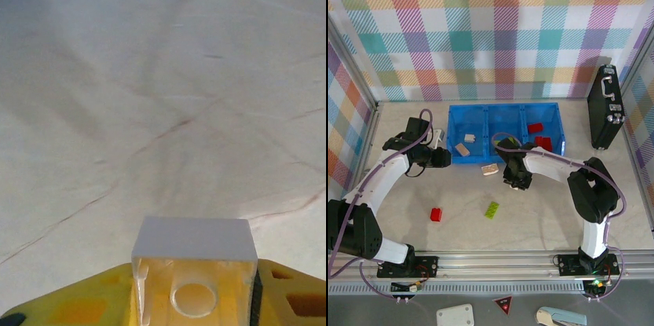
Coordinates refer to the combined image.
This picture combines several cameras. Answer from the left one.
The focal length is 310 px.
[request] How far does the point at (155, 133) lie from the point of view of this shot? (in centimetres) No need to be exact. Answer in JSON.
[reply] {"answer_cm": 11}
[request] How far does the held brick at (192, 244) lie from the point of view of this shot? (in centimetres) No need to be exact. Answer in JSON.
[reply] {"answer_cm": 8}
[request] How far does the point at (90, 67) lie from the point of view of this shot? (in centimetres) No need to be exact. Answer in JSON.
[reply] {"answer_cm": 11}
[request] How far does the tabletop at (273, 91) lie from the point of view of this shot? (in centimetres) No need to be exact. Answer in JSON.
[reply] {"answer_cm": 10}
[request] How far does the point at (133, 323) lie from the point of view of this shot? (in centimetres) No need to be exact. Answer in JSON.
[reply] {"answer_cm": 7}
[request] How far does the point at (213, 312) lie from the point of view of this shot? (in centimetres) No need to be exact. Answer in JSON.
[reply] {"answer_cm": 8}
